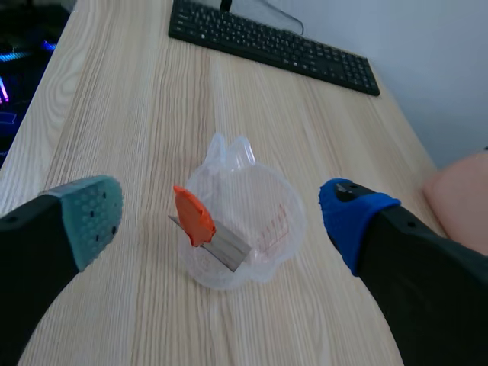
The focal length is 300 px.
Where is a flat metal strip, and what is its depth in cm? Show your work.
Pixel: (228, 249)
Opposite edges: (215, 257), (234, 234)
Apparent size = sqrt((234 - 215)**2 + (257 - 234)**2) = 30 px
Actual size ~ 2.9 cm
Depth = focal length * actual size / apparent size = 300 * 2.9 / 30 = 29.0 cm
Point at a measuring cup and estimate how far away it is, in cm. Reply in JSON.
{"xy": [274, 222], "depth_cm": 26.1}
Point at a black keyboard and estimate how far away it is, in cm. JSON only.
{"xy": [274, 46], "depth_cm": 54.2}
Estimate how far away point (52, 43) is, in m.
0.744
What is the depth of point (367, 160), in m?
0.453
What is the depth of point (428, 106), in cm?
67.2
